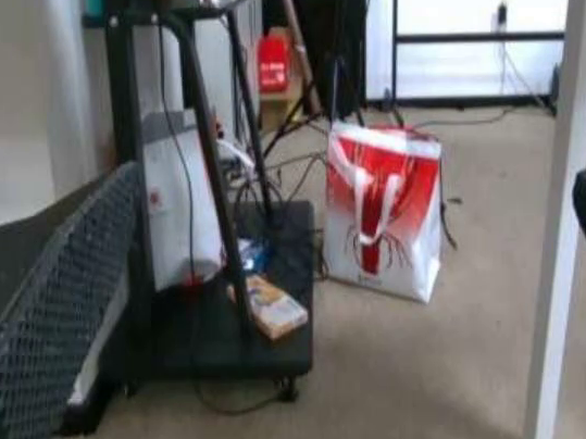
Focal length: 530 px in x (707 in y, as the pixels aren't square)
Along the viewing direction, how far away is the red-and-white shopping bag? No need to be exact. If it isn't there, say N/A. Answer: It's about 129 cm away.
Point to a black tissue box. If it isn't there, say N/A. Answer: N/A
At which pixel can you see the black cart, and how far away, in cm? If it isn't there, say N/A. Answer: <222, 308>, 119 cm
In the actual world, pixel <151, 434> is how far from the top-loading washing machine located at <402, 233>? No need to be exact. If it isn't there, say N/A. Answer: N/A
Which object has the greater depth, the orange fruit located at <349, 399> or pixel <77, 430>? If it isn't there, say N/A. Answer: N/A
